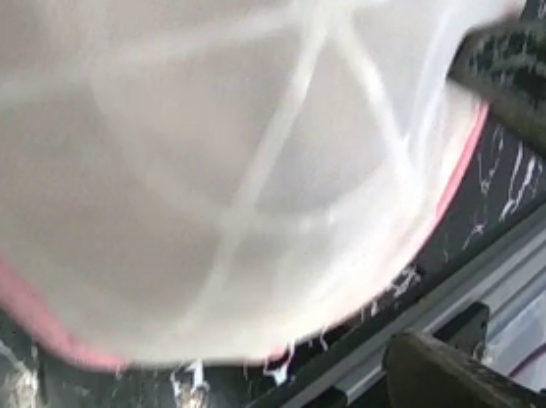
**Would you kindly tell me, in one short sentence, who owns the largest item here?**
I'm afraid I can't tell who owns it from the photo.

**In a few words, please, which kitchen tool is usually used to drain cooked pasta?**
A colander

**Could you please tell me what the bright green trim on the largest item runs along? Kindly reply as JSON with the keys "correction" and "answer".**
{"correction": "The trim is pink, not bright green.", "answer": "It runs along the item's outer edge."}

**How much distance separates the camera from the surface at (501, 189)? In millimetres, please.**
548 mm

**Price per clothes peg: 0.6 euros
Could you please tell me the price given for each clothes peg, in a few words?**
0.6 euros

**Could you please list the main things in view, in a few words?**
Sheer white fabric item, black marbled surface, metal rail, dark gripper fingers

